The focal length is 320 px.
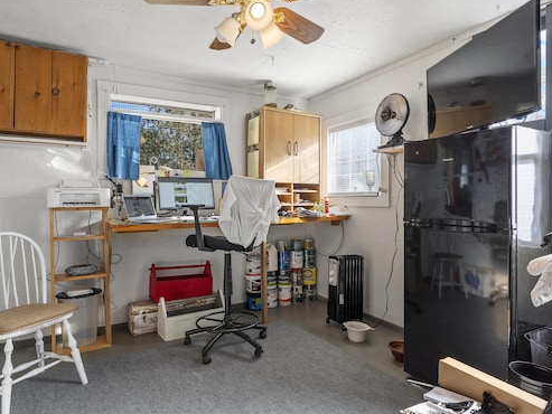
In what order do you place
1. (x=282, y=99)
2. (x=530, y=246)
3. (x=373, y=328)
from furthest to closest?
(x=282, y=99), (x=373, y=328), (x=530, y=246)

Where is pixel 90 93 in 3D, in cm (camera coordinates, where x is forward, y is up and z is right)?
(275, 102, -167)

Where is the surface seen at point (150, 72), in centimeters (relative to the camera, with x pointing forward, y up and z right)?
(303, 132, -123)

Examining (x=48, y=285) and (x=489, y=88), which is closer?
(x=489, y=88)

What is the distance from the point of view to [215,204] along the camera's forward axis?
3.30 metres

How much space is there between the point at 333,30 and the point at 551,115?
147 cm

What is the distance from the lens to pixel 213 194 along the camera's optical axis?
328 cm

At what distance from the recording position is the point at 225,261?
2637 millimetres

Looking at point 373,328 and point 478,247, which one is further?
point 373,328

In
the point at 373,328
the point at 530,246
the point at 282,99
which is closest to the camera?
the point at 530,246

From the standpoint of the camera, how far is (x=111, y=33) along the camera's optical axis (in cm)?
226

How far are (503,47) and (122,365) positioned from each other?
3096 millimetres

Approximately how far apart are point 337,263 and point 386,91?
5.55 ft

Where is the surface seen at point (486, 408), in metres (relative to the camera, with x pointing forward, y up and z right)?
(1.11, -0.64, 0.66)

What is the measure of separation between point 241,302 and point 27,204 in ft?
7.32

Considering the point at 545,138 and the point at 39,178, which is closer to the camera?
the point at 545,138

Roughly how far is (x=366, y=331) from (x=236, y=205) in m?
1.52

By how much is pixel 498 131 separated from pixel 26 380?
3.14 metres

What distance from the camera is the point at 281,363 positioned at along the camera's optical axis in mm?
2355

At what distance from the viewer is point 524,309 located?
71.0 inches

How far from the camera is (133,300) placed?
2.98 m

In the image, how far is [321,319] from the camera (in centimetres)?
330

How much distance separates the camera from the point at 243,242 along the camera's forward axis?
8.18ft
